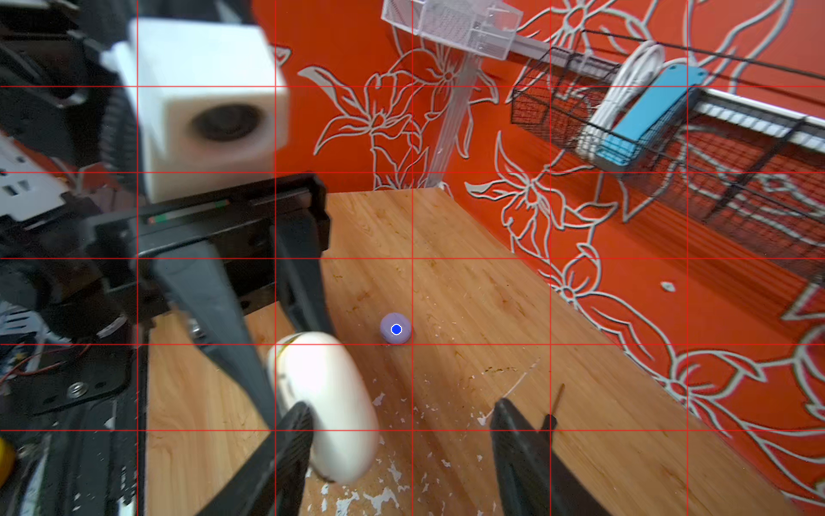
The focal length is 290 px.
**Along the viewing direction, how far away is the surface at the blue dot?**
43.5 cm

